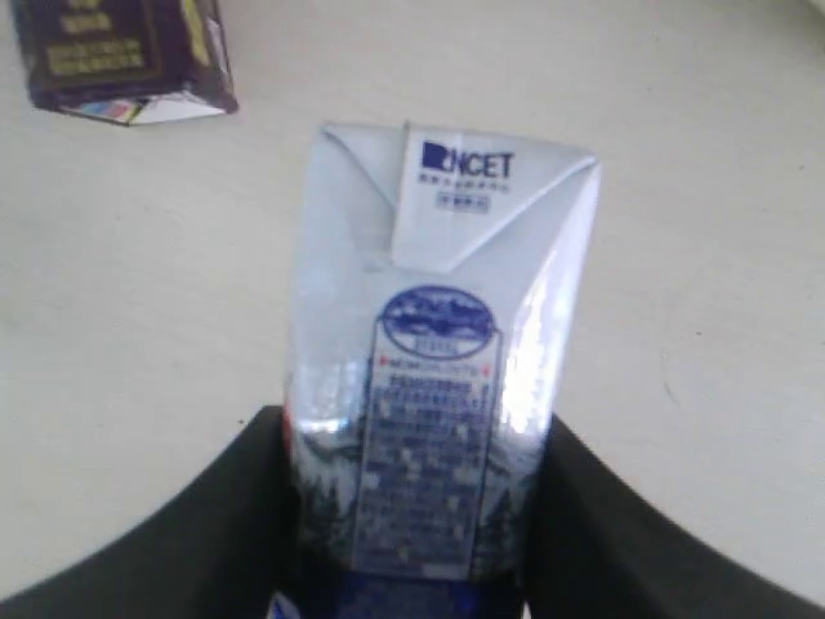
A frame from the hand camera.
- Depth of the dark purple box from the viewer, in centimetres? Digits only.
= 12.9
